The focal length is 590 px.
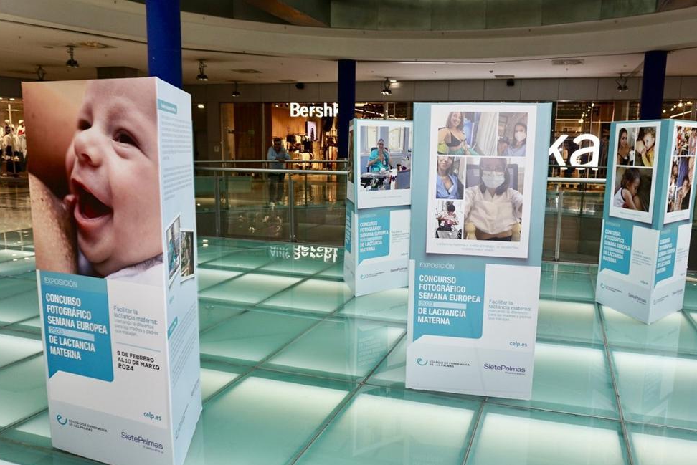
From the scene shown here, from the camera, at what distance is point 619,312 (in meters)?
5.98

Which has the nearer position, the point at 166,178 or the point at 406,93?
the point at 166,178

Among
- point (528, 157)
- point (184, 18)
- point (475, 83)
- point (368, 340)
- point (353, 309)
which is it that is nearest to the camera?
point (528, 157)

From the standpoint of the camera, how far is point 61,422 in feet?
10.5

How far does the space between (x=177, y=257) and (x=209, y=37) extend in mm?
13140

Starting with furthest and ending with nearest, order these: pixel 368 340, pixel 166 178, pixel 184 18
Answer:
pixel 184 18, pixel 368 340, pixel 166 178

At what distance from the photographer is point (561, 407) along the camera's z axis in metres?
3.82

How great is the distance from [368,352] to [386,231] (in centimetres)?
222

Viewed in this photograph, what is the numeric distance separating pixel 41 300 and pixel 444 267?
2.37 m

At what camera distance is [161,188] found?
2.69 meters

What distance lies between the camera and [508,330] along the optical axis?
3.88 meters

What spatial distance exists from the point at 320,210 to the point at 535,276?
6875 mm

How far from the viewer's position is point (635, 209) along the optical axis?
226 inches

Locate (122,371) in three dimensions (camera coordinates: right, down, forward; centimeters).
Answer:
(-110, 68, 292)

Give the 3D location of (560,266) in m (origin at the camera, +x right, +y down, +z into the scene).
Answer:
(2.99, 0.49, 8.23)

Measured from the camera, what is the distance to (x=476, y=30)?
47.8ft

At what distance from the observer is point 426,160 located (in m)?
3.85

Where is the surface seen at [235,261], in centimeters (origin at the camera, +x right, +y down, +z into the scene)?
(-160, 42, 853)

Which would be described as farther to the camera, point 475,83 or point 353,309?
point 475,83

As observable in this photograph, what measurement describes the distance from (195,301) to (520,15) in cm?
1273

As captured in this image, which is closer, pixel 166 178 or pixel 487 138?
pixel 166 178

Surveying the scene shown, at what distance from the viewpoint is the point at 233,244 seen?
9.94 m

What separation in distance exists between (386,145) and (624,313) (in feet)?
10.1
